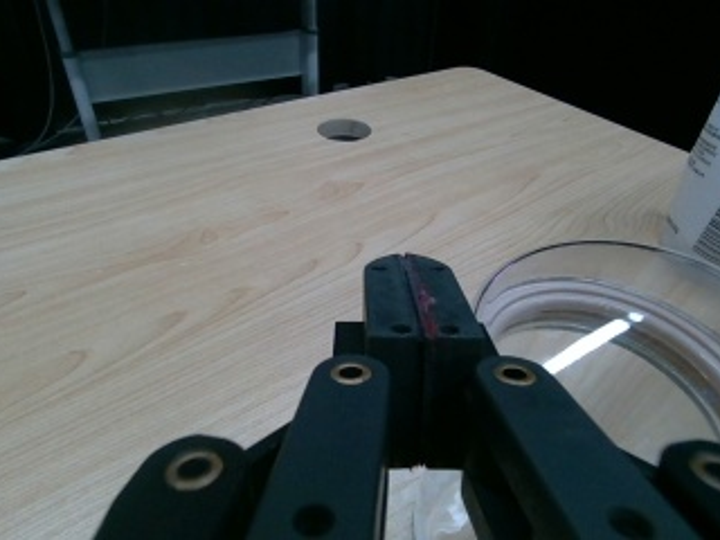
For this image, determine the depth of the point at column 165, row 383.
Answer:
8.8 inches
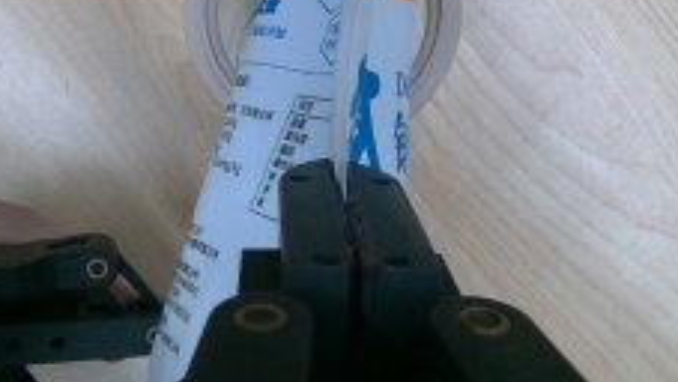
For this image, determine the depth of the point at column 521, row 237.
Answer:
11.3 inches
